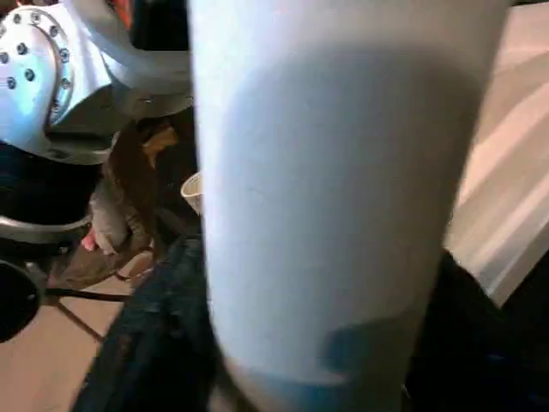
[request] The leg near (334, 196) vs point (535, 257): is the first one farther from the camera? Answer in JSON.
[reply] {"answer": false}
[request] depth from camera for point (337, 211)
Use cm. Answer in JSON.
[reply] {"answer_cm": 4.9}
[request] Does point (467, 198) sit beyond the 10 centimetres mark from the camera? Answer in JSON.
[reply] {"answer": true}
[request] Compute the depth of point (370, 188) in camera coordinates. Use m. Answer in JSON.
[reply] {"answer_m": 0.048}
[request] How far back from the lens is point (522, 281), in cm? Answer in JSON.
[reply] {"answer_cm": 26.0}
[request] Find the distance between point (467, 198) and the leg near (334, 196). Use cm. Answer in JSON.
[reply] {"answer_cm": 34.4}
